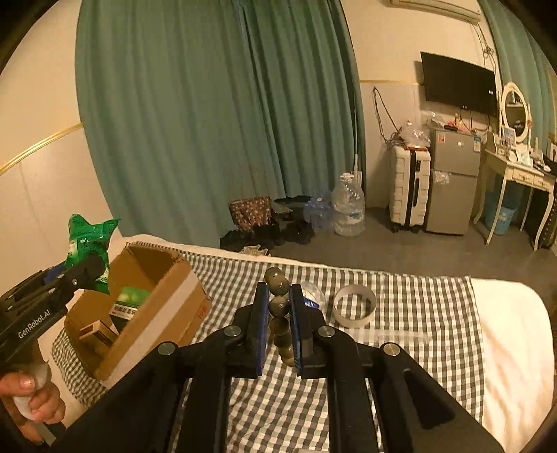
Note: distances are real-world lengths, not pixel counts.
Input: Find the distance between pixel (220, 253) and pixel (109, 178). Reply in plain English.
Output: Just about 29.0 inches.
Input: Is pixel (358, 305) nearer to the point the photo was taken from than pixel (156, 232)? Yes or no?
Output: Yes.
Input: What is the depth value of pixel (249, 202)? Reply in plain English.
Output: I'd say 70.2 inches.
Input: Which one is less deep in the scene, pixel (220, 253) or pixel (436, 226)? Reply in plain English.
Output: Going with pixel (220, 253).
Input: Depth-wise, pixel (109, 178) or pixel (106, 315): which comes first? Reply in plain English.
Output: Pixel (106, 315) is closer.
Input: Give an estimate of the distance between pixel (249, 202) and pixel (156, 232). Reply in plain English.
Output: About 35.6 inches, straight-line.
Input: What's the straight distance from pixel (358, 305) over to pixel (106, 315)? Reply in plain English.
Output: About 21.9 inches apart.
